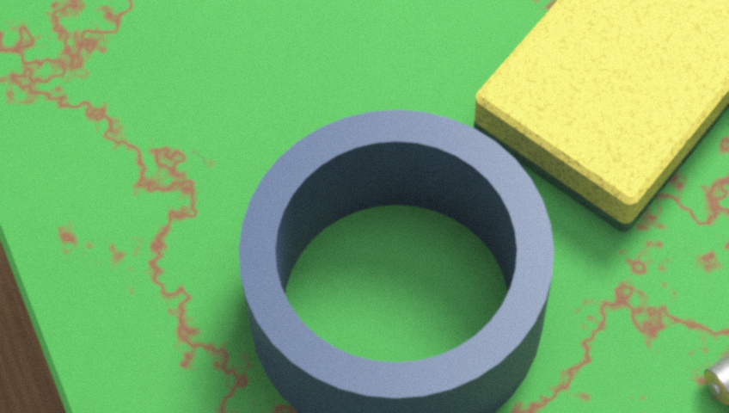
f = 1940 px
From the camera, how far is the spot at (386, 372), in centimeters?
59.4 cm
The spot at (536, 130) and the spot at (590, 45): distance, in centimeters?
3.8 cm
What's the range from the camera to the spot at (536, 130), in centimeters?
65.5 cm
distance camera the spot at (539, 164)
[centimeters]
66.6 cm
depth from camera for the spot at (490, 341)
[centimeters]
59.8 cm
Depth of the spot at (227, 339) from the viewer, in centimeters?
65.1 cm
